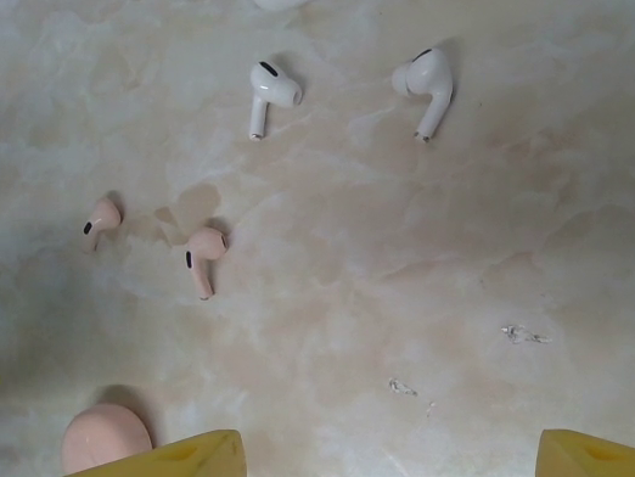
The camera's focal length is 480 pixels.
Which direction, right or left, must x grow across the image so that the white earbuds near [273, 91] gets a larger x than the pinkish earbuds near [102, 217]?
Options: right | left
right
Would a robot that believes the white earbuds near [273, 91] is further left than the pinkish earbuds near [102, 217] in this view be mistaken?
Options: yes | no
yes
